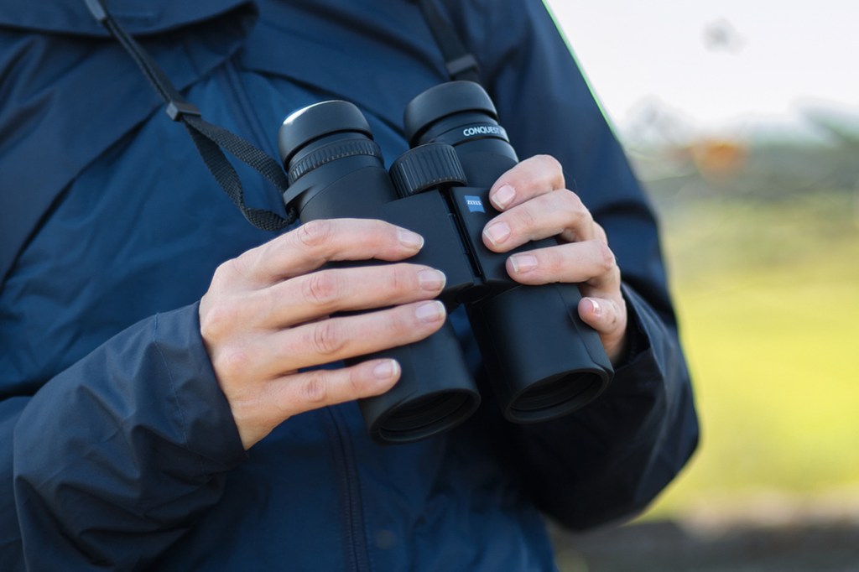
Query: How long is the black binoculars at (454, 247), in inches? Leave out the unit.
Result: 6.3
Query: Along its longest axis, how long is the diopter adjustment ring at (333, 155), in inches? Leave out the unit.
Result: 1.6
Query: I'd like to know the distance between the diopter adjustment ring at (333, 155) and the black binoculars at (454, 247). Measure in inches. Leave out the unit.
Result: 2.6
